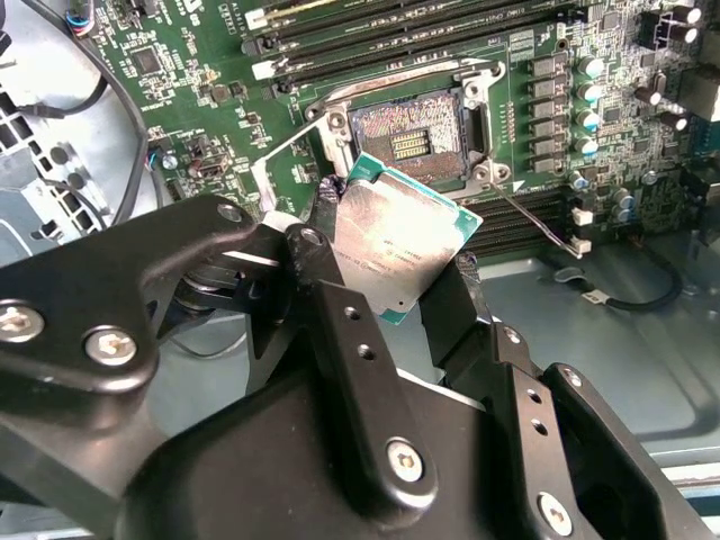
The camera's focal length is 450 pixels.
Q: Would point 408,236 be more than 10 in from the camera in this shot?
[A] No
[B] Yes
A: A
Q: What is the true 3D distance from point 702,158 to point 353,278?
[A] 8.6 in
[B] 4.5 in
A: A
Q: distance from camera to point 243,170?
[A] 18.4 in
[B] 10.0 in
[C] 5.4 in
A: B
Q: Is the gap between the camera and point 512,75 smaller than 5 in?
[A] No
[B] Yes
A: A
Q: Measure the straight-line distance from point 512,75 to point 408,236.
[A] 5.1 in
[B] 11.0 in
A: A
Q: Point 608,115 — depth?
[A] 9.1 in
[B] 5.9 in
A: A
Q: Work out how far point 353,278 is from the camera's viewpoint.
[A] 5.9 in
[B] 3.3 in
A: A
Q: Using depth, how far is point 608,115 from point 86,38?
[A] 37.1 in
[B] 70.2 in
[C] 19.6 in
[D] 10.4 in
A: D
